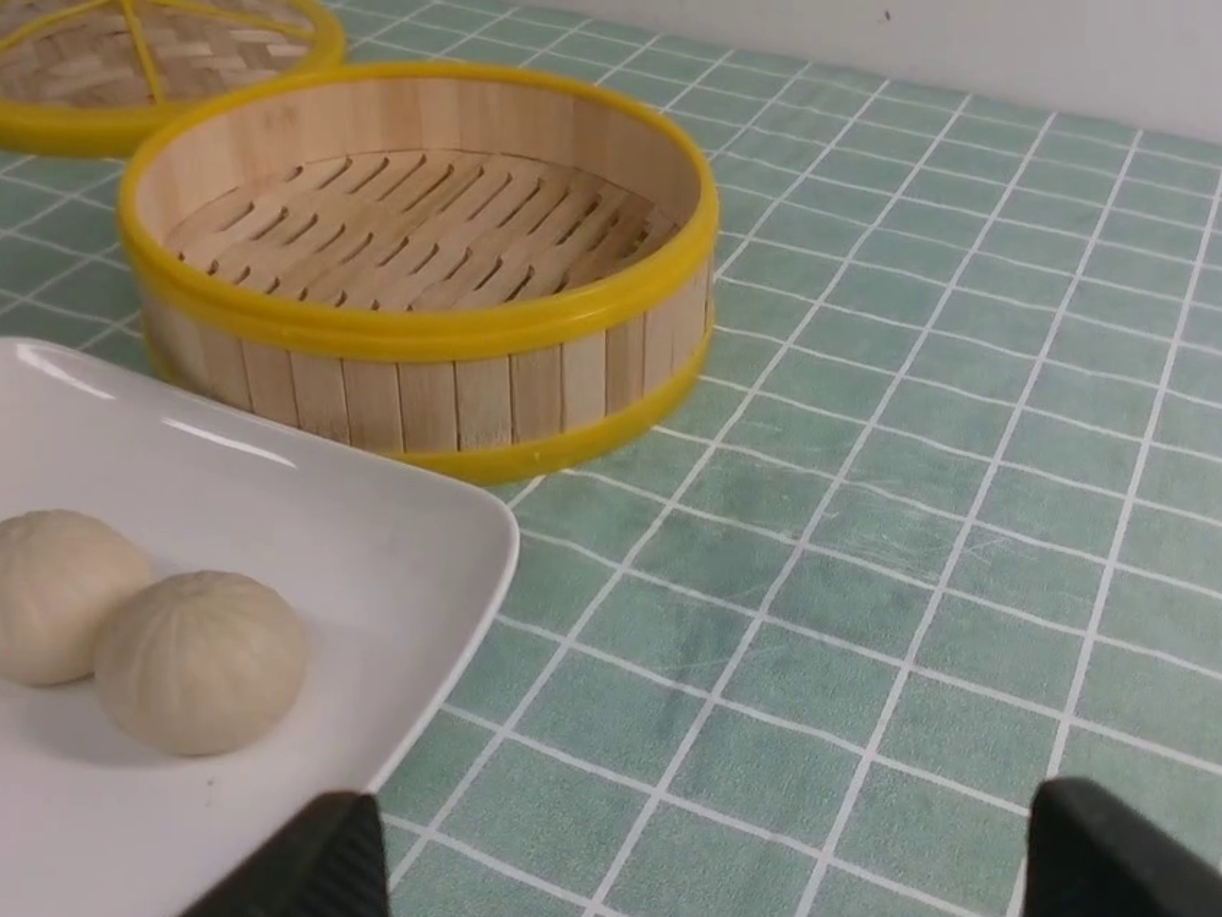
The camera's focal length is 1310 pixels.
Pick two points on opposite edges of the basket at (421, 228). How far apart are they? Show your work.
Actual size ~ 20.7 cm
Opposite edges: (125, 244), (711, 294)
Size in the image = sqrt((711 - 125)**2 + (294 - 244)**2) = 588 px
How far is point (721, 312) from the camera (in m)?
0.563
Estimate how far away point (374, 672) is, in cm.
38.2
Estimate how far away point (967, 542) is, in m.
0.449
